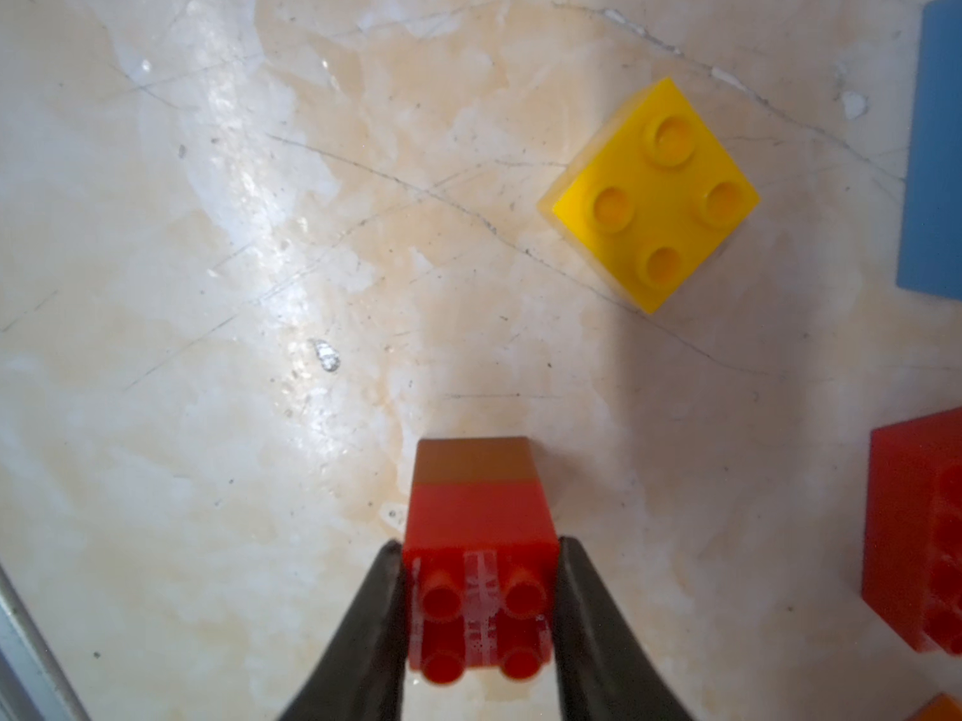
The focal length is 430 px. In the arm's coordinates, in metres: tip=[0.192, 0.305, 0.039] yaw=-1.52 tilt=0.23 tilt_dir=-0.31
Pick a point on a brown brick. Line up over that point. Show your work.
Brown brick: pixel (473, 457)
Where the gripper would land: (478, 577)
Offset right in the image ≈ 0.001 m
Offset up in the image ≈ 0.016 m
Image right, in the arm's axes = (cos(yaw), sin(yaw)) = (cos(-1.52), sin(-1.52)) = (0.051, -0.999)
Image up, in the arm's axes = (-sin(yaw), cos(yaw)) = (0.999, 0.051)
Move = offset right × image right + offset up × image up = 0.001 × (0.051, -0.999) + 0.016 × (0.999, 0.051) = (0.016, 0.000) m
New position = tip + move = (0.192, 0.305) + (0.016, 0.000) = (0.208, 0.305) m
Distance to move = √(0.016² + 0.000²) = 0.016 m
Already lined up (within 0.02 m)? 0.016 < 0.02, so yes
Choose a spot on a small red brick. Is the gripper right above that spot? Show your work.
Small red brick: pixel (480, 514)
Where the gripper would land: (478, 577)
Offset right in the image ≈ 0.000 m
Offset up in the image ≈ 0.017 m
Image right, in the arm's axes = (cos(yaw), sin(yaw)) = (cos(-1.52), sin(-1.52)) = (0.051, -0.999)
Image up, in the arm's axes = (-sin(yaw), cos(yaw)) = (0.999, 0.051)
Move = offset right × image right + offset up × image up = 0.000 × (0.051, -0.999) + 0.017 × (0.999, 0.051) = (0.017, 0.001) m
New position = tip + move = (0.192, 0.305) + (0.017, 0.001) = (0.209, 0.306) m
Distance to move = √(0.017² + 0.001²) = 0.017 m
Lined up (within 0.02 m)? 0.017 < 0.02, so yes
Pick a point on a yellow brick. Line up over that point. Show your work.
Yellow brick: pixel (658, 194)
Where the gripper would land: (478, 577)
Offset right in the image ≈ 0.038 m
Offset up in the image ≈ 0.076 m
Image right, in the arm's axes = (cos(yaw), sin(yaw)) = (cos(-1.52), sin(-1.52)) = (0.051, -0.999)
Image up, in the arm's axes = (-sin(yaw), cos(yaw)) = (0.999, 0.051)
Move = offset right × image right + offset up × image up = 0.038 × (0.051, -0.999) + 0.076 × (0.999, 0.051) = (0.078, -0.034) m
New position = tip + move = (0.192, 0.305) + (0.078, -0.034) = (0.270, 0.271) m
Distance to move = √(0.078² + (-0.034)²) = 0.085 m
Already lined up (within 0.02 m)? 0.085 ≥ 0.02, so no
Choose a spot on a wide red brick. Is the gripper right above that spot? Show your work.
Wide red brick: pixel (957, 534)
Where the gripper would land: (478, 577)
Offset right in the image ≈ 0.137 m
Offset up in the image ≈ -0.008 m (measured parallel to the ground, though from here the point appears above the landing spot)
Image right, in the arm's axes = (cos(yaw), sin(yaw)) = (cos(-1.52), sin(-1.52)) = (0.051, -0.999)
Image up, in the arm's axes = (-sin(yaw), cos(yaw)) = (0.999, 0.051)
Move = offset right × image right + offset up × image up = 0.137 × (0.051, -0.999) + (-0.008) × (0.999, 0.051) = (-0.001, -0.137) m
New position = tip + move = (0.192, 0.305) + (-0.001, -0.137) = (0.191, 0.168) m
Distance to move = √((-0.001)² + (-0.137)²) = 0.137 m
Lined up (within 0.02 m)? 0.137 ≥ 0.02, so no
